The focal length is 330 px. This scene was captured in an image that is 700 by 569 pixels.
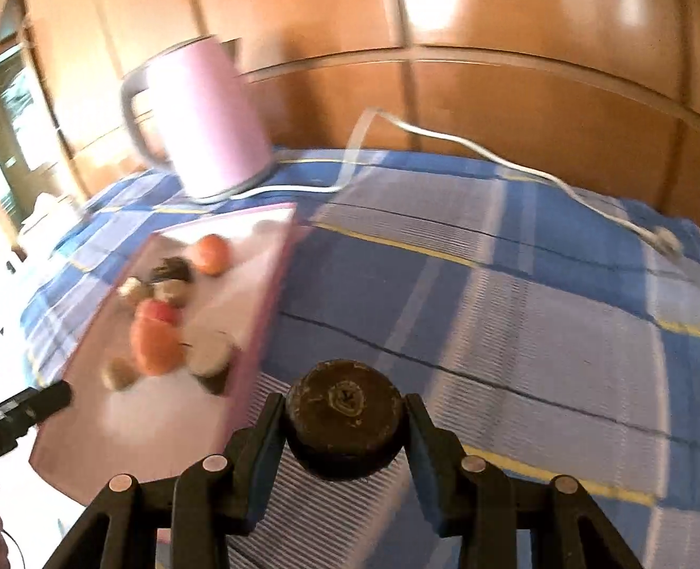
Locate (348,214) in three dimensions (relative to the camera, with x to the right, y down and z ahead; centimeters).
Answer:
(-0.2, -7.3, 33.5)

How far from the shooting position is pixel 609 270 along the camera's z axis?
0.747 ft

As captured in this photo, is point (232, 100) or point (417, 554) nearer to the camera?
point (417, 554)

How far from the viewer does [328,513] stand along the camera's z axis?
135mm

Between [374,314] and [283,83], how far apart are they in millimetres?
455

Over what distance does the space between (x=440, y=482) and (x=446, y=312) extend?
6.77 inches

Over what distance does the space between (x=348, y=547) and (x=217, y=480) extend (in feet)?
0.34

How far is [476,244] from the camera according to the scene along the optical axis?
279mm

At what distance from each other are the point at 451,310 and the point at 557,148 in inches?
12.05

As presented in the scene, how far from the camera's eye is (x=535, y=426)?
15.5 centimetres

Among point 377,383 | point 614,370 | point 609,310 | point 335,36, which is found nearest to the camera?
point 377,383

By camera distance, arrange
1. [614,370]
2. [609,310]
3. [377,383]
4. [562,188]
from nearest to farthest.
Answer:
[377,383], [614,370], [609,310], [562,188]

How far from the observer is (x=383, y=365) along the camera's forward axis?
0.665 feet

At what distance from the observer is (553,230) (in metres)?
0.27

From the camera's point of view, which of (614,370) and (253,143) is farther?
(253,143)

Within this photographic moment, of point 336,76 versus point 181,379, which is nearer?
point 181,379

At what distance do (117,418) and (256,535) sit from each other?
0.14 metres

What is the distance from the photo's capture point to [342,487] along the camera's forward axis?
146mm

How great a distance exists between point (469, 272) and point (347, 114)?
0.35 meters

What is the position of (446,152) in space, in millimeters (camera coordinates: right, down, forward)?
(137, -190, 426)

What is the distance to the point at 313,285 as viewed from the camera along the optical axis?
0.27 m

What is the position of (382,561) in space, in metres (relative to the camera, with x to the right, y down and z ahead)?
(0.017, 0.131, 0.113)

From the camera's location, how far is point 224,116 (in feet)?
1.19
